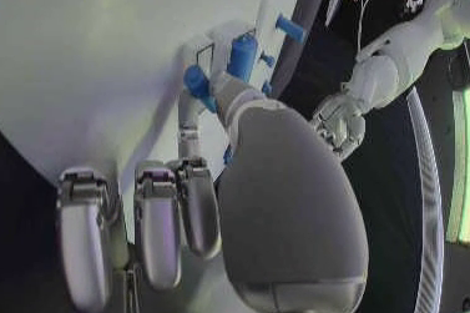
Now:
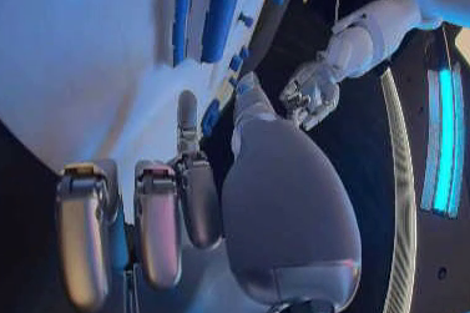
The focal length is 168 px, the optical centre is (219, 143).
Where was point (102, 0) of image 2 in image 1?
[125, 61]
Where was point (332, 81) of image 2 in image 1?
[357, 114]
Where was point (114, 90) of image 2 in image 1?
[138, 139]
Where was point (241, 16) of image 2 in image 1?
[262, 56]
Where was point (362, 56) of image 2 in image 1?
[387, 85]
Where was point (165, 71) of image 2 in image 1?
hidden
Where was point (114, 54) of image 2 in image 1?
[138, 108]
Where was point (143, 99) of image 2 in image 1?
[167, 144]
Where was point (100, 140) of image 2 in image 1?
[124, 182]
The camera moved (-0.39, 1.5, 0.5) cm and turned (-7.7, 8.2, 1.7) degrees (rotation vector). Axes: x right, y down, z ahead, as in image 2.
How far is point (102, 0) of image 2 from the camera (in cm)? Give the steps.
Same point in image 1: (125, 61)
Lens distortion: too large to triangulate
Depth ≈ 6.5 cm
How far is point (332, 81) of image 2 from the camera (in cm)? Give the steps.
Same point in image 1: (357, 114)
Lens distortion: too large to triangulate
Depth ≈ 32.2 cm
